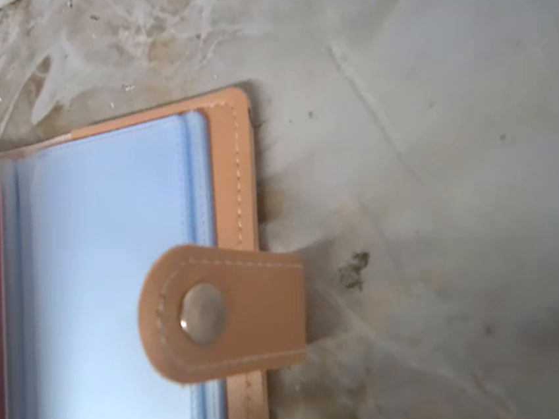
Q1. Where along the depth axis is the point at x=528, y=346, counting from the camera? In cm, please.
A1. 9.3 cm.

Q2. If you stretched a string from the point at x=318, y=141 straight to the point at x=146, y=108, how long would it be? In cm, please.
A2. 5.3 cm.

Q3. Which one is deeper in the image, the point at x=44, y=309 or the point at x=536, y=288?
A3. The point at x=44, y=309.

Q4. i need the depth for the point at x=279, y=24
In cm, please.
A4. 11.8 cm.

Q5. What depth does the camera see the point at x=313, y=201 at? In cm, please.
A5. 11.0 cm.

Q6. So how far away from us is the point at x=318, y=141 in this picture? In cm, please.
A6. 11.1 cm.

